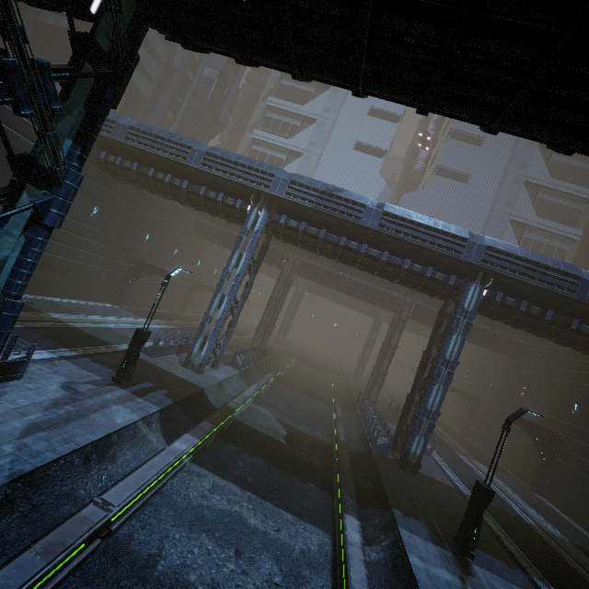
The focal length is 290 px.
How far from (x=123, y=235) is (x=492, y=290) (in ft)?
94.3

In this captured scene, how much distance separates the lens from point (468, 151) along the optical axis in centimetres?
4291

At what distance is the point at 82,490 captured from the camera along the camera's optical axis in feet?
25.7

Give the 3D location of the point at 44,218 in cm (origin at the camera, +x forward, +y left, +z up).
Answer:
(615, 522, 159)

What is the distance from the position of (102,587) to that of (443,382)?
16055mm

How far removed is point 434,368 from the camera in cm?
1662

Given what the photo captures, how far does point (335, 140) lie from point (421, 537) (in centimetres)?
4793

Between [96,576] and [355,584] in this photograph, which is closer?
[96,576]

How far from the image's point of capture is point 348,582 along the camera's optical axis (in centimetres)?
779

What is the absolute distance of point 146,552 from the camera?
23.6 ft

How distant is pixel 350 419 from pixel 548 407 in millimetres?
17097

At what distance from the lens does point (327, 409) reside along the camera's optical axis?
26.5 metres

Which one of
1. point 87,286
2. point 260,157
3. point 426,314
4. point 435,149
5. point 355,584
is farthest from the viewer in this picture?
point 435,149

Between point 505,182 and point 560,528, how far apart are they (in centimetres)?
4106

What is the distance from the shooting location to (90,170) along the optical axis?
20969 mm

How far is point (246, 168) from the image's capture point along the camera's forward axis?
1880 centimetres

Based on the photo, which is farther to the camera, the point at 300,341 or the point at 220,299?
the point at 300,341

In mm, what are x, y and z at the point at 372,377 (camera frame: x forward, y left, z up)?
(33656, -8887, -9518)

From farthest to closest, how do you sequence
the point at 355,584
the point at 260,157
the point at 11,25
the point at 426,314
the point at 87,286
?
the point at 260,157
the point at 426,314
the point at 87,286
the point at 355,584
the point at 11,25

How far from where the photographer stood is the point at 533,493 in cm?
2217

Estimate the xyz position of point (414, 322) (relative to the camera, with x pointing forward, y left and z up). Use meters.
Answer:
(45.47, -18.54, -4.33)

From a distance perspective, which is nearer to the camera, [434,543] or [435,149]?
[434,543]

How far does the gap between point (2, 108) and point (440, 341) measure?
2702cm
